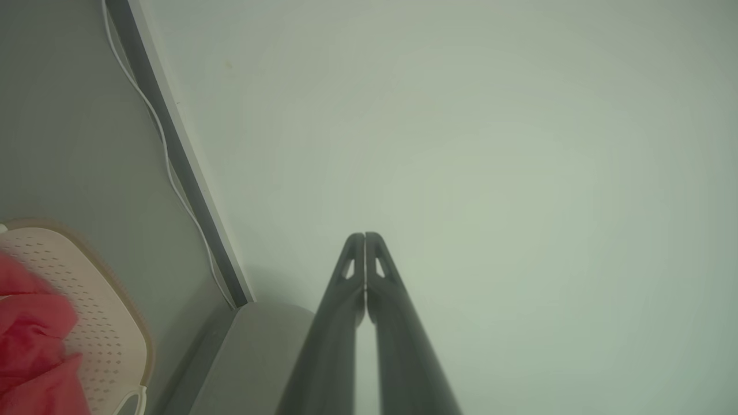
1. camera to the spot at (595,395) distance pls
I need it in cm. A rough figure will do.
108 centimeters
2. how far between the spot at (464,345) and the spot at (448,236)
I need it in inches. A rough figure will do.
19 inches
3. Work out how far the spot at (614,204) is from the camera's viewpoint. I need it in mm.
664 millimeters
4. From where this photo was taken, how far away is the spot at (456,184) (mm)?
669 millimeters
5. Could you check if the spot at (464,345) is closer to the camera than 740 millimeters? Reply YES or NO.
NO
